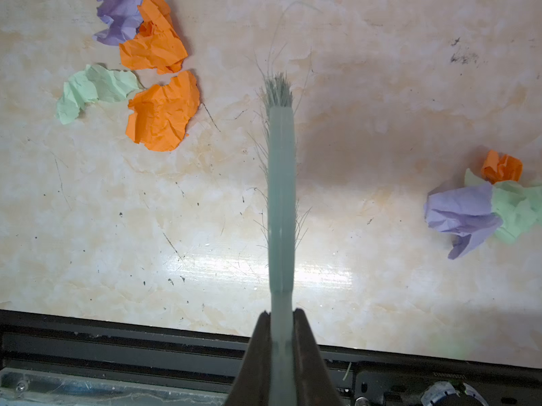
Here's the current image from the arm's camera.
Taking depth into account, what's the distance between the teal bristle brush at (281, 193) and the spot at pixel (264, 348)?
Taking depth into account, the teal bristle brush at (281, 193) and the spot at pixel (264, 348) are 5 cm apart.
